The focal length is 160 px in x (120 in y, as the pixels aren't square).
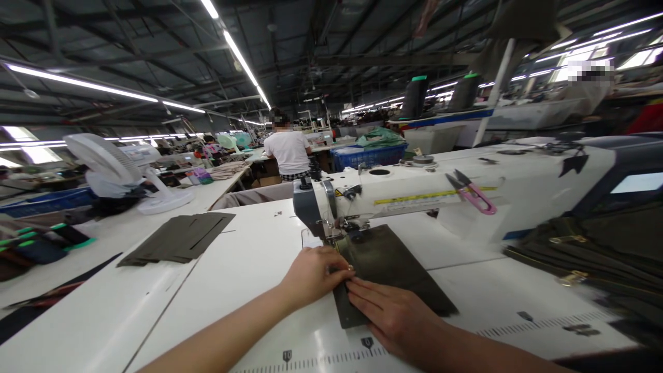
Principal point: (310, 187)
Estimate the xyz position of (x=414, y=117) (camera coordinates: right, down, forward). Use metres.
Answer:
(0.299, -0.266, 0.466)

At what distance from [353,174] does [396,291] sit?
0.707 ft

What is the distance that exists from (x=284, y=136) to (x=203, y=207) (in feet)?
3.15

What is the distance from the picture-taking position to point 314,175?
0.25 m

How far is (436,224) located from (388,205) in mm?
256

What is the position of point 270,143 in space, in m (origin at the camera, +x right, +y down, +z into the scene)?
(-0.369, -0.530, 1.481)

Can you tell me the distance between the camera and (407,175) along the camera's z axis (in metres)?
0.23

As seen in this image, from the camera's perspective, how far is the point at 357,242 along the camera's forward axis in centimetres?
35.2

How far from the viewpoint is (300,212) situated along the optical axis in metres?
0.24

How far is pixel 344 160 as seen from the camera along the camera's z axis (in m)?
1.48

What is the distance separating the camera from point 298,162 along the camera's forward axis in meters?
1.47

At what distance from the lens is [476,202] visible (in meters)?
0.23

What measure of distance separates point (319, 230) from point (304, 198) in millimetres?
87

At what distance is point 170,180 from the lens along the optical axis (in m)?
1.30

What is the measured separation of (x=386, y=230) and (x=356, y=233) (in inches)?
6.45

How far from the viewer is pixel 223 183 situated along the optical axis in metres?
1.18

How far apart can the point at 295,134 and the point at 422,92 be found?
1095mm

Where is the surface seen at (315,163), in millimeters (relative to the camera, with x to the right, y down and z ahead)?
(7, -47, 247)
